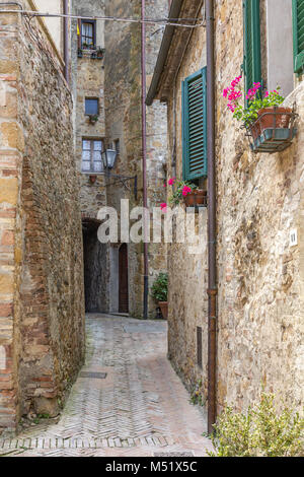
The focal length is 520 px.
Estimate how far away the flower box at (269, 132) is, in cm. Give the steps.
Edges: (248, 130), (296, 130)
Physical span ≈ 29.6 cm
Apparent span = 296 − 248 = 48 px
Distance = focal length × physical span ÷ apparent span = 520 × 29.6 ÷ 48 = 320.7 cm
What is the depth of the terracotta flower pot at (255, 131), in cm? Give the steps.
Edges: (254, 122), (256, 139)
Physical span ≈ 11.2 cm
Apparent span = √((256 − 254)² + (139 − 122)²) = 17 px
Distance = focal length × physical span ÷ apparent span = 520 × 11.2 ÷ 17 = 342.6 cm
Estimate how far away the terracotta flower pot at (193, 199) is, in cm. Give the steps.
Edges: (184, 198), (206, 197)
Physical span ≈ 24.8 cm
Apparent span = √((206 − 184)² + (198 − 197)²) = 22 px
Distance = focal length × physical span ÷ apparent span = 520 × 24.8 ÷ 22 = 586.2 cm
